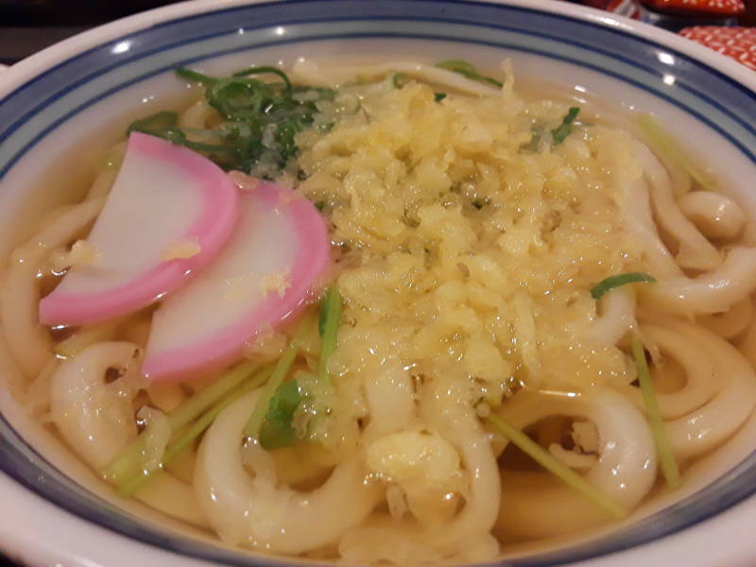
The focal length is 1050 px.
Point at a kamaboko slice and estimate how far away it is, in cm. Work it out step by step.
Pixel: (147, 232)
Endpoints: (68, 323), (210, 161)
Span in the image = √((210 − 68)² + (323 − 161)²) = 215 px
True span ≈ 5.2 cm
Depth = focal length × true span ÷ span in the image = 1050 × 5.2 ÷ 215 = 25.4 cm
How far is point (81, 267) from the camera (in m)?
0.249
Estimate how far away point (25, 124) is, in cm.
26.6
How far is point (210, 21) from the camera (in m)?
0.314
